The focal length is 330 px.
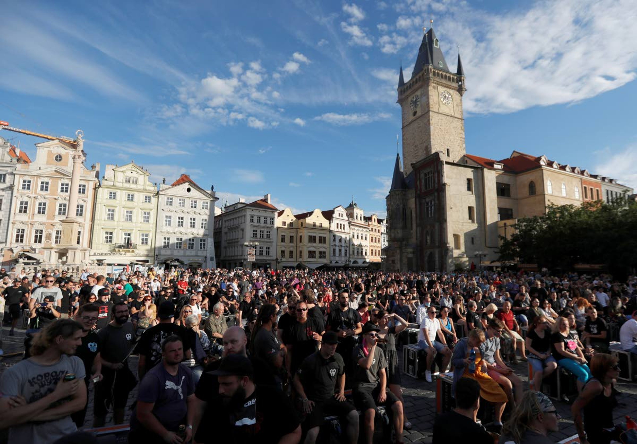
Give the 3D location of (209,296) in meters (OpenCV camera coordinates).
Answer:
(-4.10, 2.81, 12.45)

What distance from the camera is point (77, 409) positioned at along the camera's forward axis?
100 inches

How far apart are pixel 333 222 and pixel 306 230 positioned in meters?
6.53

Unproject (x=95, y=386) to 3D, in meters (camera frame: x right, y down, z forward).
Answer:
(-2.86, 2.12, 4.26)

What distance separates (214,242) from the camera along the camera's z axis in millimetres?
59219

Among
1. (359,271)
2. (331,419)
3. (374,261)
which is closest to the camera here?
(331,419)

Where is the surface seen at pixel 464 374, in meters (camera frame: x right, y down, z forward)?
(2.22, 2.31, 5.03)

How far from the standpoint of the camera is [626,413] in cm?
541

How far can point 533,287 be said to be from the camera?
45.4 ft

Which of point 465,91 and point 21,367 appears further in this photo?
point 465,91

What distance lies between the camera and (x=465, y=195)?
4353 cm

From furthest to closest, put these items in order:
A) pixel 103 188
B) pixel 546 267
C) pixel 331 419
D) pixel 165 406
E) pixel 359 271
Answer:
pixel 359 271 → pixel 103 188 → pixel 546 267 → pixel 331 419 → pixel 165 406

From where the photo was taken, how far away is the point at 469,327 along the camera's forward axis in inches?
346

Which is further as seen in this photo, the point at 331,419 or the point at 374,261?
the point at 374,261

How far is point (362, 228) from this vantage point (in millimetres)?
68438

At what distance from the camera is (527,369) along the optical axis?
25.7ft

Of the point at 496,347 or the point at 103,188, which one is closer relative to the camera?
the point at 496,347

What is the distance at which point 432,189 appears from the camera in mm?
44125

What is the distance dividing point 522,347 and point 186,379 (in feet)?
27.7

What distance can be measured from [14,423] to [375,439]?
408cm

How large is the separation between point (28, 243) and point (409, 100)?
56868 mm

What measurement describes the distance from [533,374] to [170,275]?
930 inches

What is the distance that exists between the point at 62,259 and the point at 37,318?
653 inches
